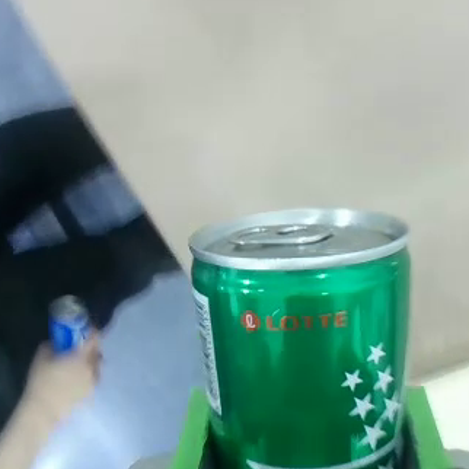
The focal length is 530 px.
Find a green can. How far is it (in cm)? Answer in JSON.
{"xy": [302, 290], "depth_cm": 10.3}
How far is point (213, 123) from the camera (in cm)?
37.8
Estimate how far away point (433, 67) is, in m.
0.331
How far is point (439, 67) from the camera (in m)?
0.330
